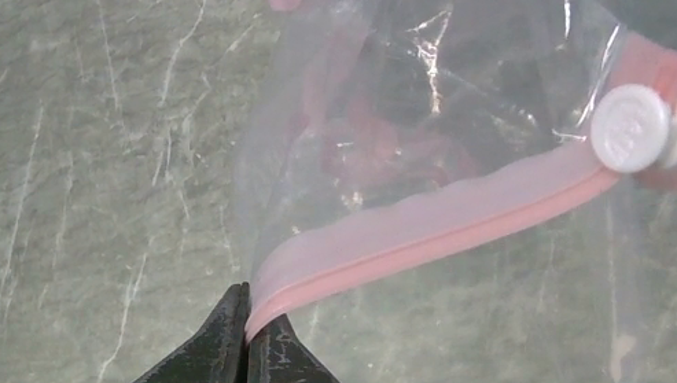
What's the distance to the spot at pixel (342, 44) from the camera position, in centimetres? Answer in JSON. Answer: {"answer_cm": 36.0}
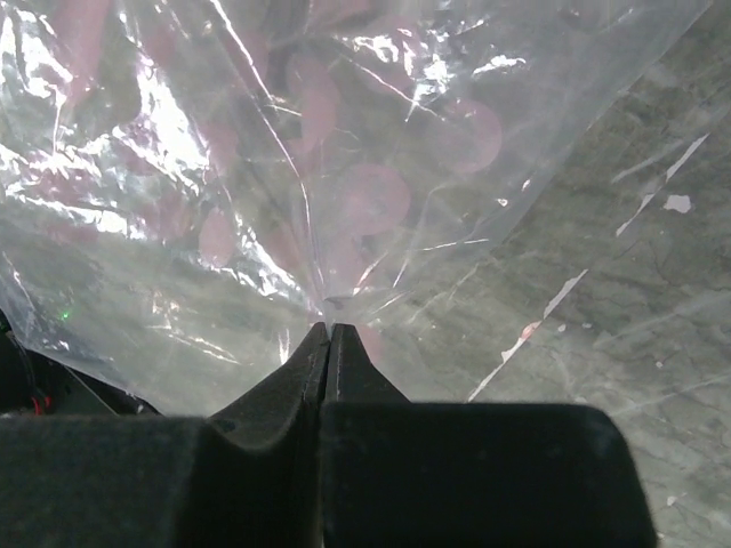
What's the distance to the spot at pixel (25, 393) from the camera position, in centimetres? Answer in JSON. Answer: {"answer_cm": 31.4}
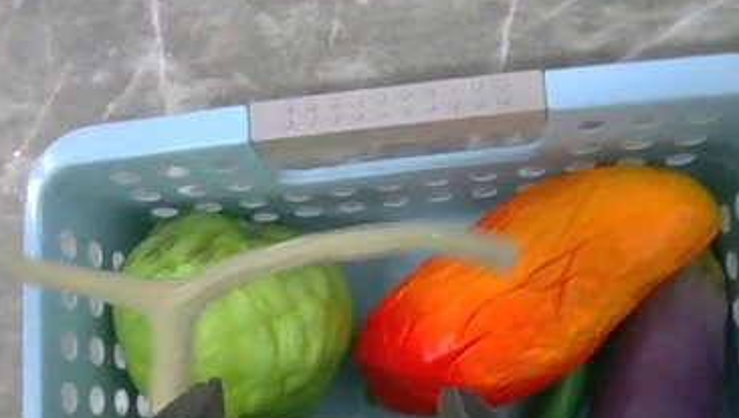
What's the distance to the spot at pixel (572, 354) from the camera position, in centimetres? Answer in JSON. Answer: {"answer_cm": 24.9}
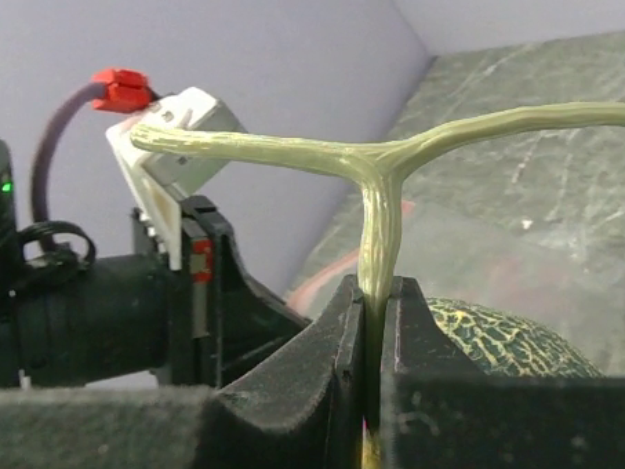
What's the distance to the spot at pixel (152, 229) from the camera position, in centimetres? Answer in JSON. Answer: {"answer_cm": 29.2}
